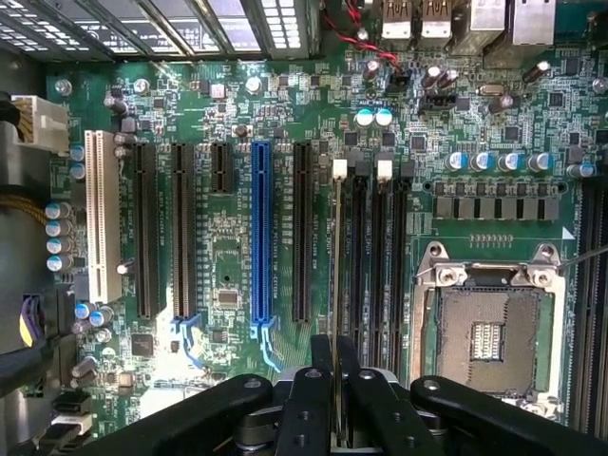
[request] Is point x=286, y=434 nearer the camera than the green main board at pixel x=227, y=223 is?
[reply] Yes.
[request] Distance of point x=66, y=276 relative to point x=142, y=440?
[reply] 159 mm.
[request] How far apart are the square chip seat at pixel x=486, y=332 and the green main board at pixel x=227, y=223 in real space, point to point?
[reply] 145 mm.
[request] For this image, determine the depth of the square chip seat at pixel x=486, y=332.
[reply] 191 mm.
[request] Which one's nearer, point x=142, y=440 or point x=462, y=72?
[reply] Point x=142, y=440.
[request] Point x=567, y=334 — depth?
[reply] 190 mm.
